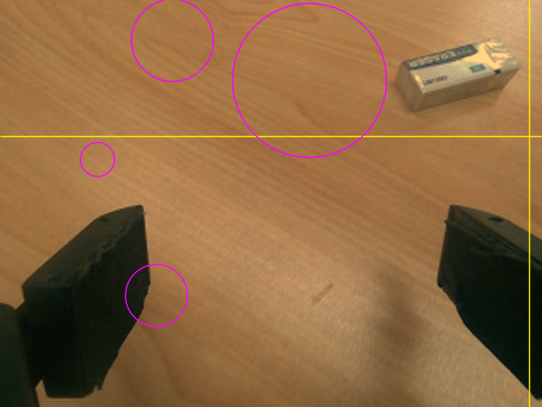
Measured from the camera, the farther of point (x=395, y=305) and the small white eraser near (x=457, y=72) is the small white eraser near (x=457, y=72).
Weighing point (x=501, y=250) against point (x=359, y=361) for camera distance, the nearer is point (x=501, y=250).
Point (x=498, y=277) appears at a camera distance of 7.6 cm.
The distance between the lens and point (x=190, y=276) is 12.2 cm.
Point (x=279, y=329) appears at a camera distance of 11.5 cm.
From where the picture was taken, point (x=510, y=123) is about 14.7 cm away.
